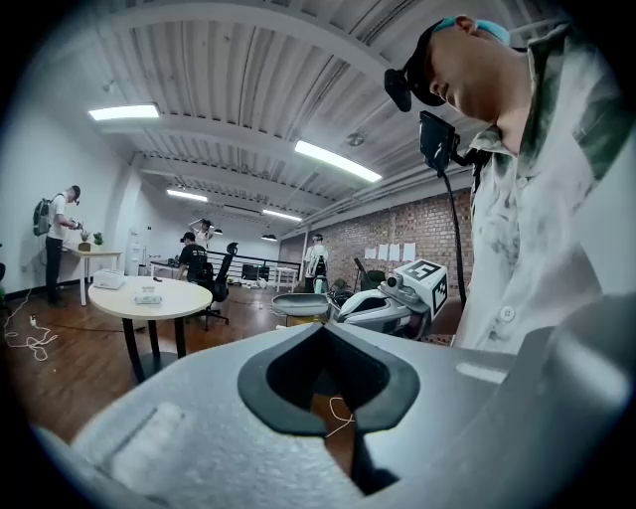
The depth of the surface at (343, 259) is 3.87 metres.
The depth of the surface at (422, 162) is 1.97 metres.
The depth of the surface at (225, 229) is 5.16 metres.
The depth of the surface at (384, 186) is 2.39 metres.
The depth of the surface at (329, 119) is 1.58 metres.
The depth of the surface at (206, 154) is 2.35 metres.
